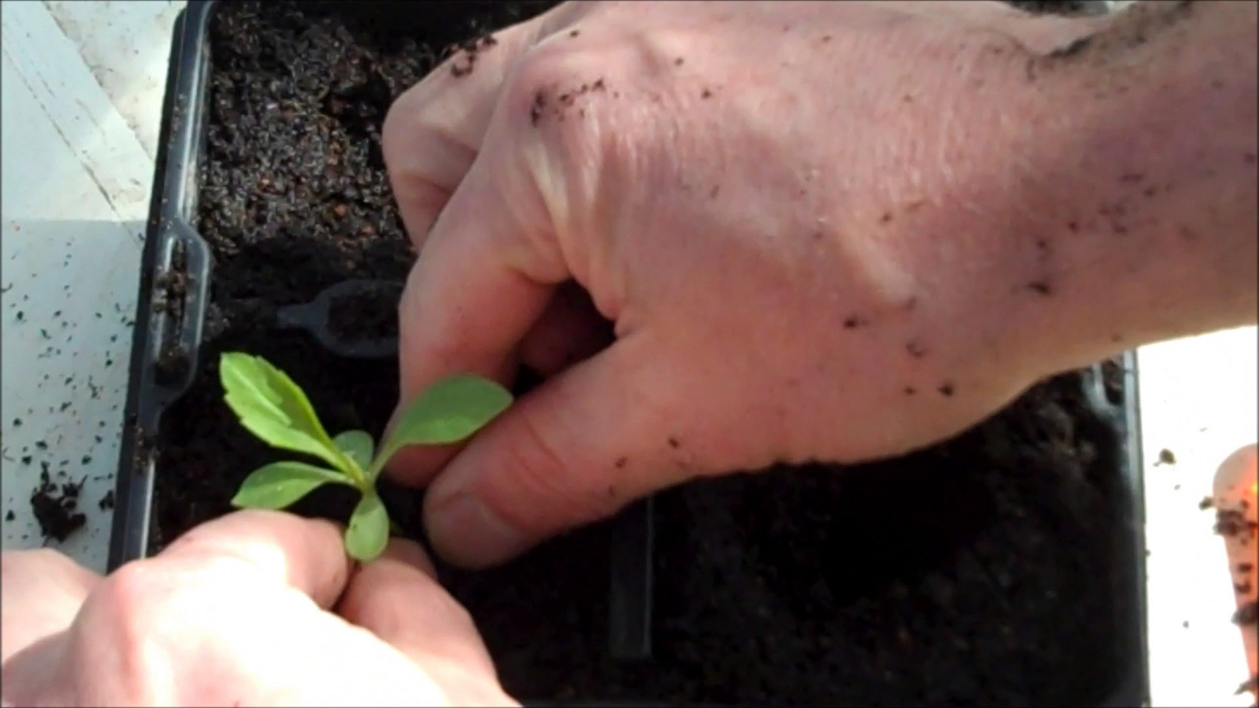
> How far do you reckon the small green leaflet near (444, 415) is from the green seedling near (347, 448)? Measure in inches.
1.4 inches.
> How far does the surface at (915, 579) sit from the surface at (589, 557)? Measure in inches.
3.0 inches.
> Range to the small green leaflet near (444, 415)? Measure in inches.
15.3 inches.
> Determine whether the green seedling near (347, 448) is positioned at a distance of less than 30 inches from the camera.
Yes.
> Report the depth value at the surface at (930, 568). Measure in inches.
17.1 inches.
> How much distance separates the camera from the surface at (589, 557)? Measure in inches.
17.3 inches.
